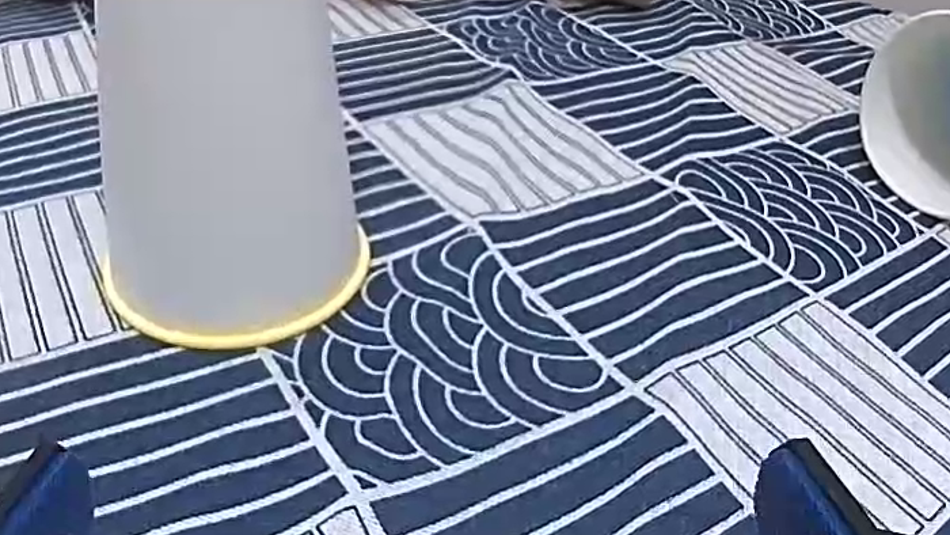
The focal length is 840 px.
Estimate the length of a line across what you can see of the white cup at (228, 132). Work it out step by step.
Actual size ≈ 5.9 cm
Opposite edges: (99, 146), (342, 120)
Size in pixels = √((342 − 99)² + (146 − 120)²) = 244 px
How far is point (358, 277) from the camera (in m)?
0.23
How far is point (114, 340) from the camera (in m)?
0.20
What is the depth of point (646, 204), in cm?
26.3
